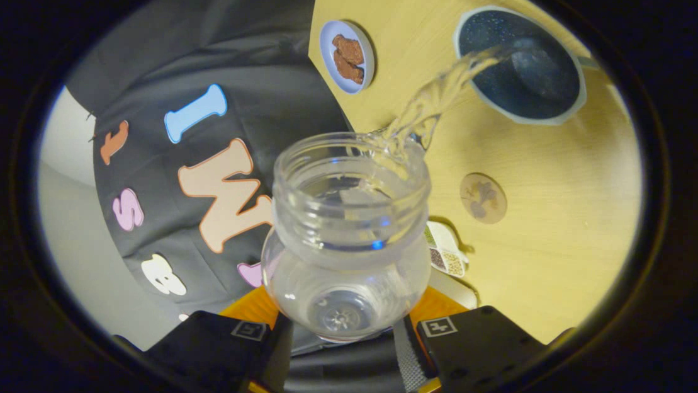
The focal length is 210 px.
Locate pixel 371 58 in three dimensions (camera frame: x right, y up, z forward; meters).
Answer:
(0.039, 0.270, 0.276)

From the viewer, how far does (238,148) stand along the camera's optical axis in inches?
23.53

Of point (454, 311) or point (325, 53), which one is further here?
point (325, 53)

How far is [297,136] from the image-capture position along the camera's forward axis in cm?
63.3

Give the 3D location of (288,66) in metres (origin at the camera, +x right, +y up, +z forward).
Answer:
(-0.218, 0.542, 0.585)

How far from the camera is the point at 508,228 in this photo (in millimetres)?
234

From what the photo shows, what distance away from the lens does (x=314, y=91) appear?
24.49 inches

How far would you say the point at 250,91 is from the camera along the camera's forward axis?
1.912 feet

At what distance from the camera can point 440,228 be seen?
14.98 inches

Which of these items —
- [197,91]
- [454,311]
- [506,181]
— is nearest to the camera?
[454,311]

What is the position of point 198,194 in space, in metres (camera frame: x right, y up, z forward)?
(-0.516, 0.006, 0.574)

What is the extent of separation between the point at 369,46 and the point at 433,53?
12.8 cm

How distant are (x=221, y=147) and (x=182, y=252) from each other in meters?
0.48

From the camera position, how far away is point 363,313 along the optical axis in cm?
8.1

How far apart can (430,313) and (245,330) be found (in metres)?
0.09

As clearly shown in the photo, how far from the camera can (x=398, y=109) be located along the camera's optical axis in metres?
0.34

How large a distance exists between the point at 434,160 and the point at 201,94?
0.84 metres

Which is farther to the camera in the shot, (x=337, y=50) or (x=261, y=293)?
(x=337, y=50)

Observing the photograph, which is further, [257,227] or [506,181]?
[257,227]

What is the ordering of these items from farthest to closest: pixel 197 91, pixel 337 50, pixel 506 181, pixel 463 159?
1. pixel 197 91
2. pixel 337 50
3. pixel 463 159
4. pixel 506 181

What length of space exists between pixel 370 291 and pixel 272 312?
0.05 metres

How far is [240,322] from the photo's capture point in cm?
6.7

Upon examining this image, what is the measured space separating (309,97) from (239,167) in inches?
14.22
